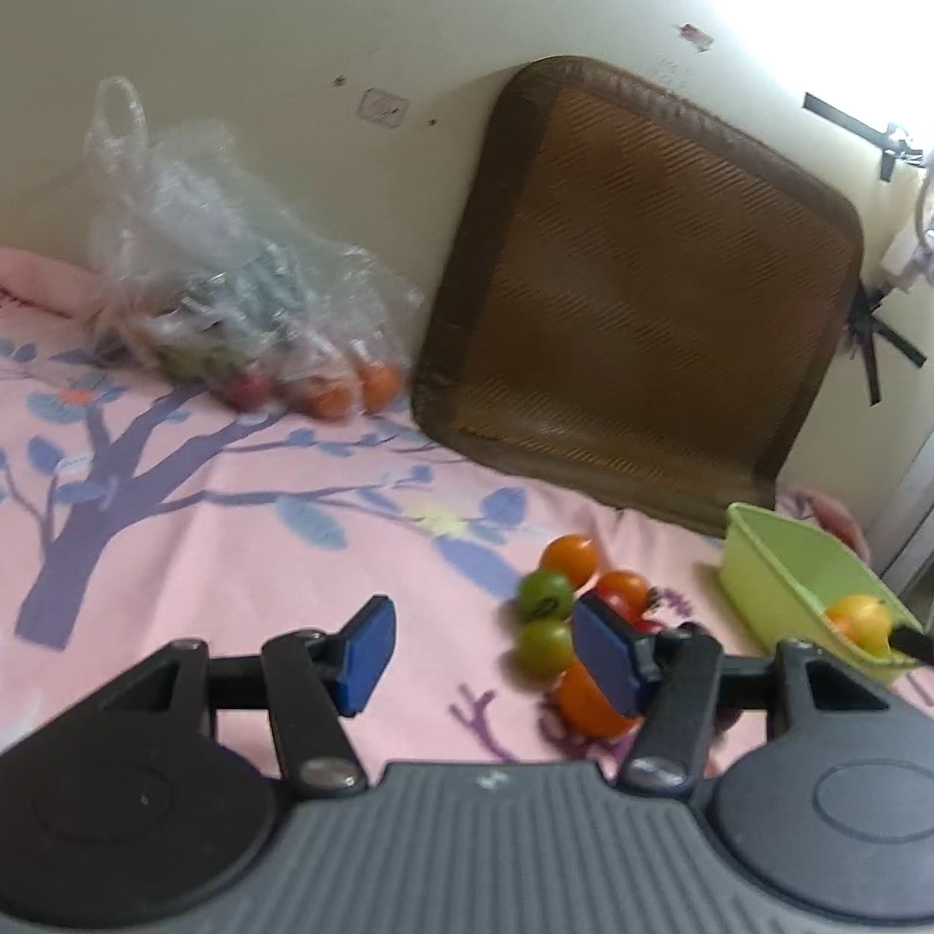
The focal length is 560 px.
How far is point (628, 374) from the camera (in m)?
0.45
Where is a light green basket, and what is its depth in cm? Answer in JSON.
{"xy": [782, 573], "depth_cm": 30.2}
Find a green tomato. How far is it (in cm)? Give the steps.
Position in the image: (546, 593)
Edges: (517, 595), (574, 593)
Apparent size = sqrt((574 - 517)**2 + (595 - 593)**2) = 57 px
True size ~ 2.6 cm
Depth = focal length * true size / apparent size = 560 * 2.6 / 57 = 25.5 cm
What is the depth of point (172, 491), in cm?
22.5
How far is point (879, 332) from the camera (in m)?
0.47
